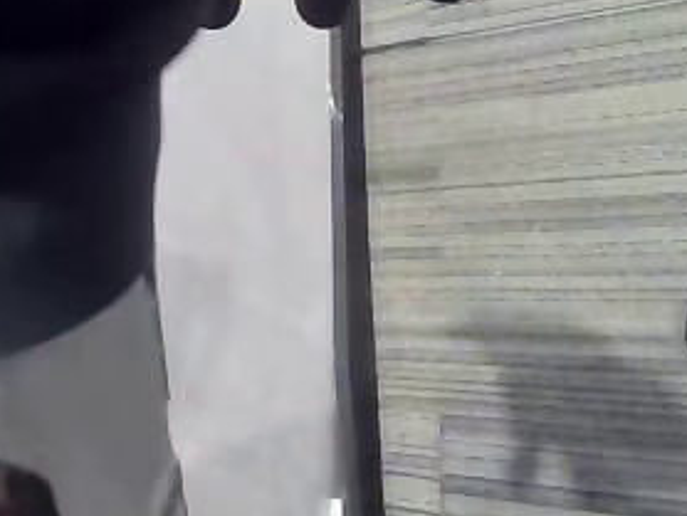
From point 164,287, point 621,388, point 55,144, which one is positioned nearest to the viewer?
point 55,144

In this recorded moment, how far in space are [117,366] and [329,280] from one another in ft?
2.149

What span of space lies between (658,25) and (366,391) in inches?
15.32

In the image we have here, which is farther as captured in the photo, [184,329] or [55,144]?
[184,329]

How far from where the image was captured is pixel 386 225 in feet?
2.318

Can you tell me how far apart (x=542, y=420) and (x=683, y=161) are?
0.753 feet

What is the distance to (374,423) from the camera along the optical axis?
0.688 metres

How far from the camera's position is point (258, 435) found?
57.4 cm

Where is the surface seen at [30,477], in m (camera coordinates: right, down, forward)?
(-0.029, 0.021, 0.068)

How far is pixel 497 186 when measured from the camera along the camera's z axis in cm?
67.0

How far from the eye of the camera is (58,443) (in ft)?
0.221

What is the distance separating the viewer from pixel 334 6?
0.566 ft

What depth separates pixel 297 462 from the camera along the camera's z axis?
24.84 inches

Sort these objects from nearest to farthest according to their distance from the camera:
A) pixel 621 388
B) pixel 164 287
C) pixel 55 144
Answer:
pixel 55 144
pixel 164 287
pixel 621 388

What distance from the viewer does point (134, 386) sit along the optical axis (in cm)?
7.1

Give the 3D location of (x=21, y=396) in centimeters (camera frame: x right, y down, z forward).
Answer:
(-2.8, 1.2, 6.3)

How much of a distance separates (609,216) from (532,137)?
90 millimetres

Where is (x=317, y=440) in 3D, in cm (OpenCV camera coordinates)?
(-2.6, 15.9, 67.4)

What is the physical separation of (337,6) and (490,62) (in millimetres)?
538

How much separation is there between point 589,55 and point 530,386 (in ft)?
0.914

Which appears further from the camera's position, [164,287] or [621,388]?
[621,388]

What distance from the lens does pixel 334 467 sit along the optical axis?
26.71 inches

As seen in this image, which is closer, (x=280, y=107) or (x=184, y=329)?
(x=184, y=329)
